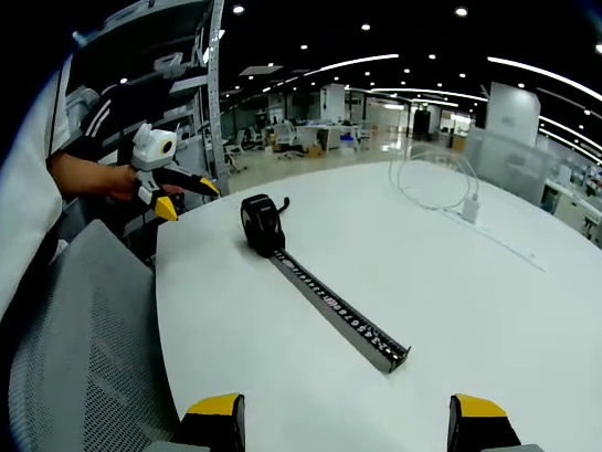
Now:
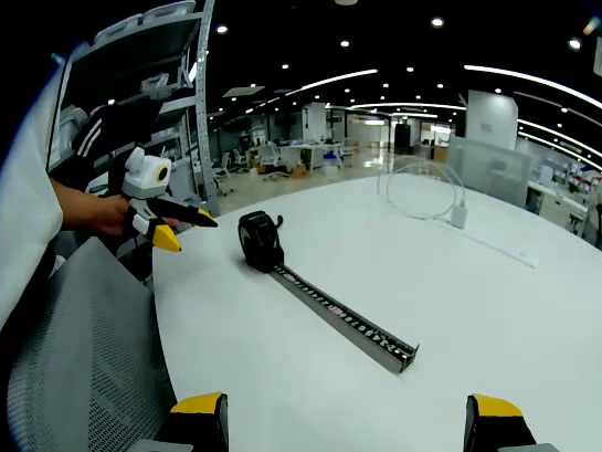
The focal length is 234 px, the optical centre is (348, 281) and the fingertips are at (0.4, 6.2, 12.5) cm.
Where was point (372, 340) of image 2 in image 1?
[364, 337]
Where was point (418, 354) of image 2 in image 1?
[409, 355]
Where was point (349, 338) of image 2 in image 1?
[342, 333]
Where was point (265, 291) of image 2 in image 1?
[264, 276]
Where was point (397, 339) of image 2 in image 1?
[389, 338]
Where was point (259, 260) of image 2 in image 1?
[259, 244]
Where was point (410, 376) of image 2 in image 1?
[400, 377]
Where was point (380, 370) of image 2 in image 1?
[370, 369]
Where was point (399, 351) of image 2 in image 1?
[389, 351]
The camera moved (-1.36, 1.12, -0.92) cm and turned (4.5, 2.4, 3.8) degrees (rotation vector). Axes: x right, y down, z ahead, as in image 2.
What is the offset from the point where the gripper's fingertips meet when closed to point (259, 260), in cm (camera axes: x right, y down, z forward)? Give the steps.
In image 1: (259, 244)
Lens distortion: small
Corrected for the turn = (259, 244) rotated by (-4.5, -2.4, -3.8) degrees = (247, 268)
Shift in x = 247 − 259 = -12 px
Pixels from centre = 247 − 348 = -101 px
Depth = (focal length × move right − pixels from centre × move ahead) ÷ shift = (234 × (-1.36) − (-101) × (-0.92)) ÷ (-12) = (-318.24 − 92.92) ÷ (-12) = -411.16 ÷ (-12) = 34.3 cm
Right of the camera ≈ -13.8 cm
Down from the camera ≈ -3.3 cm
From the fingertips = (right, down, depth) − fingertips = (-13.8, -3.3, 34.3) − (0.4, 6.2, 12.5) = (-14.2, -9.5, 21.8) cm
Would closing now pinch that exact spot? no
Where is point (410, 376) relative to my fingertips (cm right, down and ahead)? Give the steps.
In image 1: (400, 377)
Lens distortion: small
Corrected for the turn = (400, 377) rotated by (-4.5, -2.4, -3.8) degrees = (398, 395)
Shift in y = 395 − 376 = 19 px
Pixels from centre = 395 − 281 = 114 px
Depth = (focal length × move down − pixels from centre × move ahead) ÷ shift = (234 × 1.12 − 114 × (-0.92)) ÷ 19 = (262.08 − (-104.88)) ÷ 19 = 366.96 ÷ 19 = 19.3 cm
Right of the camera ≈ 5.6 cm
Down from the camera ≈ 8.5 cm
From the fingertips = (right, down, depth) − fingertips = (5.6, 8.5, 19.3) − (0.4, 6.2, 12.5) = (5.2, 2.3, 6.8) cm
Would closing now pinch that exact spot? no
